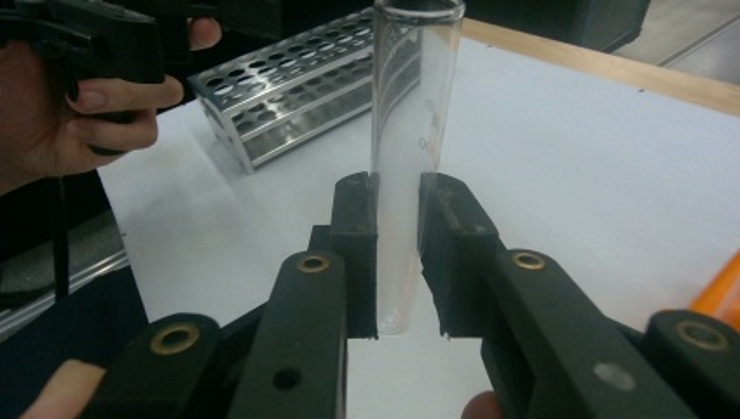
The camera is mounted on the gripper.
The range from the camera to the spot at (566, 135) is 14 in.
In the real scene, the spot at (414, 70) and the spot at (398, 351) are separated by 8 in, point to point.
Measured from the camera, the spot at (596, 226) is 11 in away.
Weighing the spot at (414, 70) against the spot at (82, 295) for camera distance, the nearer is the spot at (414, 70).
Along the camera's viewing axis, the spot at (147, 212) is 14 in out.
Checking the spot at (465, 273) against the spot at (398, 351), the one with less depth is the spot at (465, 273).
The distance from the spot at (82, 295) to the spot at (465, 273) is 16 in.
